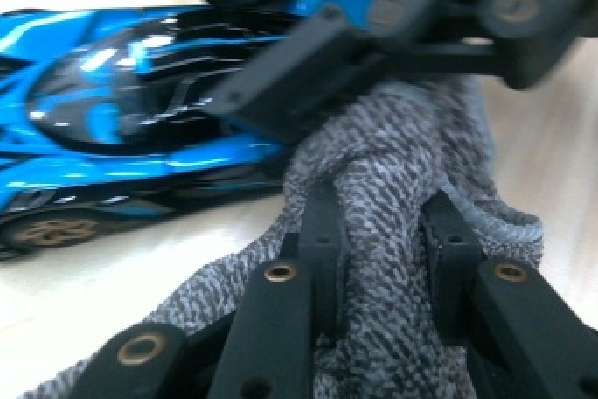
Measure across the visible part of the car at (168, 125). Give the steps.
Physical size ≈ 6.4 cm
Edge pixels: (159, 7), (175, 211)
Size in pixels = √((175 − 159)² + (211 − 7)²) = 205 px
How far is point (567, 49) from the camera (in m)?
0.067
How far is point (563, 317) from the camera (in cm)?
5.2
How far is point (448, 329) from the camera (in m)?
0.066
